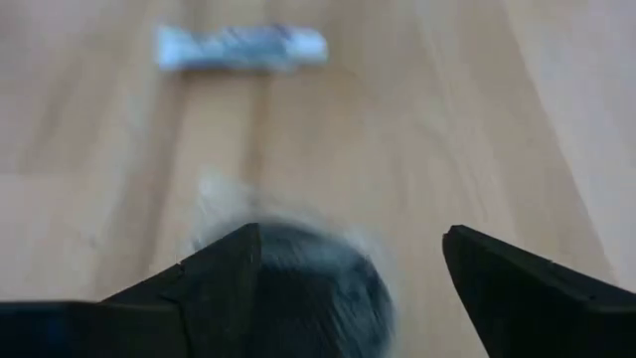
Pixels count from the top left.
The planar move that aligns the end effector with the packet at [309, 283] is 0.6 inches to the left and 1.5 inches down.
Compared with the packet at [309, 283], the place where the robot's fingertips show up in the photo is higher.
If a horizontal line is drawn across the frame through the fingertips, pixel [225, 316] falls below it.
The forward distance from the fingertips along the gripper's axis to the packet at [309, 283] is 0.9 inches.
